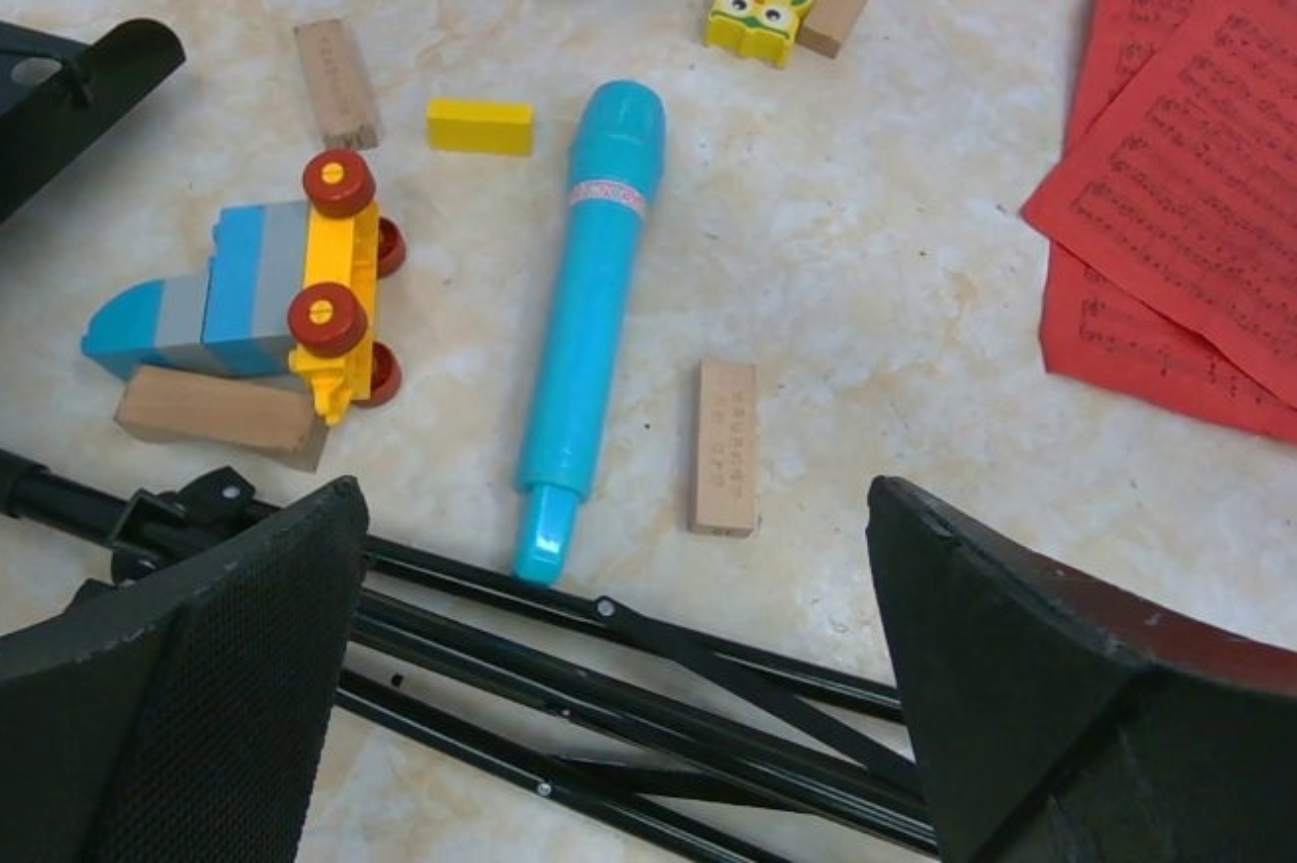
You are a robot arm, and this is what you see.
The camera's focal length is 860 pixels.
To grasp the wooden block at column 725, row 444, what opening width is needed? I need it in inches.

1.1 in

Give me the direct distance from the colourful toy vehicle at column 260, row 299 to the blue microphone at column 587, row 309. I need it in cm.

13.0 cm

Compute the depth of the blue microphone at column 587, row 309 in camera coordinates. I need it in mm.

359 mm

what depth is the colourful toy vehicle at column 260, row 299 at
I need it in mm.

336 mm

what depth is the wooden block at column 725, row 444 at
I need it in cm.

36.0 cm

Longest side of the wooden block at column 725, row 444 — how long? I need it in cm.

7.7 cm

